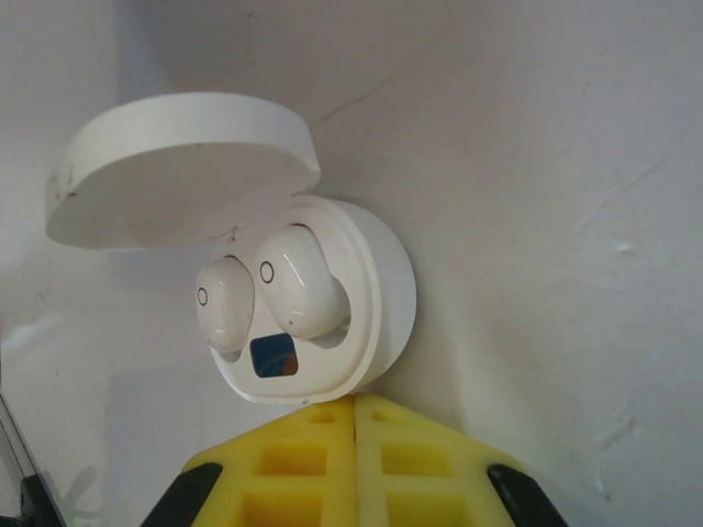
Sanity check: how long is the white earbud at (305, 299) really? Tell me briefly.
About 2.1 cm, I think.
Camera-to-white earbud at (305, 299) range? Tell me briefly.
Estimated at 7.5 cm.
